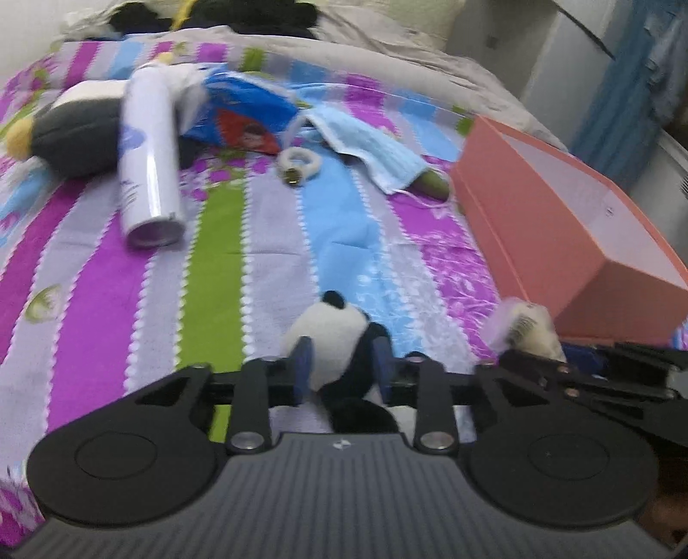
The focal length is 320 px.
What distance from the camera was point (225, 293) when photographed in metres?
0.237

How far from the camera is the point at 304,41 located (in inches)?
24.96

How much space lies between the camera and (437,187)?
412 mm

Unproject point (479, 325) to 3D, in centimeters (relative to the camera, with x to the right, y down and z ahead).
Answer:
(12.0, 4.8, 26.5)

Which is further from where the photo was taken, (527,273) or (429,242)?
(429,242)

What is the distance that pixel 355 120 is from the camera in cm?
42.0

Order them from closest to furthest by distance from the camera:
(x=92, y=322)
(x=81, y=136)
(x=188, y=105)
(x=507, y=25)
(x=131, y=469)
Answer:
(x=131, y=469) < (x=92, y=322) < (x=81, y=136) < (x=188, y=105) < (x=507, y=25)

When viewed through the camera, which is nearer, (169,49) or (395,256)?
(395,256)

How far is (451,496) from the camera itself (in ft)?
0.141

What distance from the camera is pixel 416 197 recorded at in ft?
1.349

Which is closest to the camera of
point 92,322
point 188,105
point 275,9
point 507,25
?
point 92,322

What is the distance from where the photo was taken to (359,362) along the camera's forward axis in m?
0.148

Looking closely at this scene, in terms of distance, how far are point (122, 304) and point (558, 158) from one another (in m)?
0.613

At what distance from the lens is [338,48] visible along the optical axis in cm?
61.7

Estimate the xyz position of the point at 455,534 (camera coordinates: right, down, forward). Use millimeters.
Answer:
(17, 41, 35)

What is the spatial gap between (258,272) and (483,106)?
2.572 feet

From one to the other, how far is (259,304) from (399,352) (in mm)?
112

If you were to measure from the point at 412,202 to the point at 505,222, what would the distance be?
0.128 meters

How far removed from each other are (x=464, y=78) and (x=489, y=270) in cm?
88.7

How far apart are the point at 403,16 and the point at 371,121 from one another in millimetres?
1620

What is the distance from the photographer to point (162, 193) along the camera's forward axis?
0.773ft

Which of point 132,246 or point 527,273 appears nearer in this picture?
point 132,246

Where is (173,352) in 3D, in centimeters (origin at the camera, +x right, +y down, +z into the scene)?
(-11.4, 5.5, 19.0)
